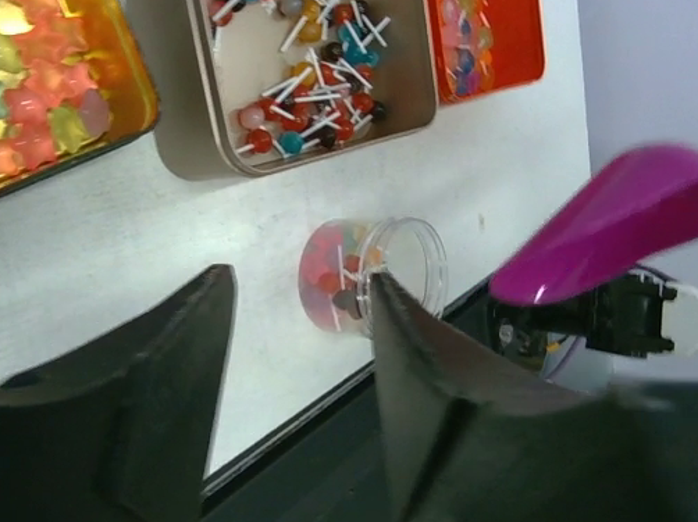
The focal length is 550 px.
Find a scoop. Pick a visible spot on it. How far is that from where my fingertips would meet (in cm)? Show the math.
Where the fingertips would meet: at (299, 281), depth ≈ 14.9 cm
Scoop: at (662, 195), depth ≈ 22.7 cm
Ahead = object depth − fingertip depth = 22.7 − 14.9 = 7.8 cm
Right of the fingertips ≈ 14.9 cm
Down from the fingertips ≈ -2.7 cm
Straight-line distance = √(ahead² + right² + down²) = √(7.8² + 14.9² + (-2.7)²) = 17.0 cm
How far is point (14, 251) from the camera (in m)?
0.237
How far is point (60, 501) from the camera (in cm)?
6.0
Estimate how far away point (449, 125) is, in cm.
49.5
